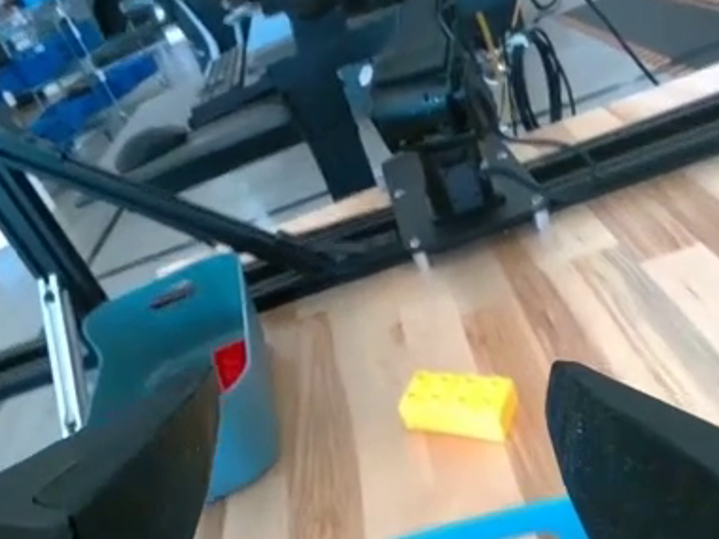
Operator: Would the yellow block at pixel (453, 403) make it through a 0.071 m-wide passage?
Robot: yes
Operator: How long does the yellow block at pixel (453, 403) measure from end to end? Report lengths in meters.
Robot: 0.067
Operator: closest to cam between the teal bin at pixel (182, 326) and the yellow block at pixel (453, 403)?
Robot: yellow block
